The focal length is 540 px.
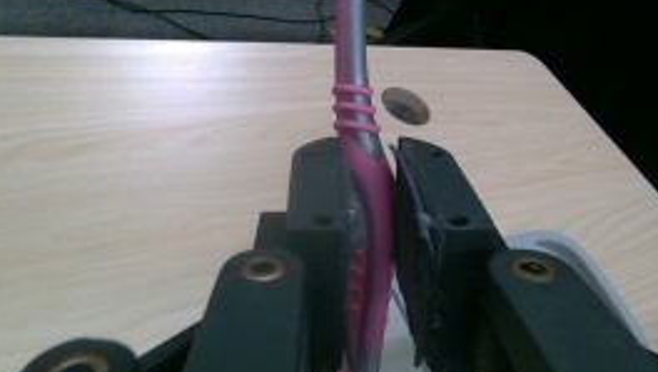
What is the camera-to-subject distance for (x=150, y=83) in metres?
0.397

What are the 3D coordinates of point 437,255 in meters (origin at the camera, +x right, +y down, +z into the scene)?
(0.015, 0.010, 0.079)

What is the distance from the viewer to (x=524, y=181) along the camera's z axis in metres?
0.495

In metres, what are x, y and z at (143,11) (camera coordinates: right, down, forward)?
(-0.521, -0.489, 1.464)

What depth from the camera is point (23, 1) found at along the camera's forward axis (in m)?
1.309

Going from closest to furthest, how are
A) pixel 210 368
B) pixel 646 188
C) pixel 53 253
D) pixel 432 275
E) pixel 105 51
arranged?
pixel 210 368
pixel 432 275
pixel 53 253
pixel 105 51
pixel 646 188

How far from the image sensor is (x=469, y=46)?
1.507m

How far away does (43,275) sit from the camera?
0.929ft

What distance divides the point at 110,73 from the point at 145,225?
134mm

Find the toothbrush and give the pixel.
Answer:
[360,51]

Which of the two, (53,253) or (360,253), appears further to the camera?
(53,253)

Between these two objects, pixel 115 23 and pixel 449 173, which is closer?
pixel 449 173

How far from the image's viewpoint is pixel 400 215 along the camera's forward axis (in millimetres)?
96

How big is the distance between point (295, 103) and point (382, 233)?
0.354 meters

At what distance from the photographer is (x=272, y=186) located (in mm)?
379

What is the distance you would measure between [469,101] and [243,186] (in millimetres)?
278

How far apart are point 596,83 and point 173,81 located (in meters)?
1.060

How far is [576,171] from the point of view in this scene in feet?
1.765
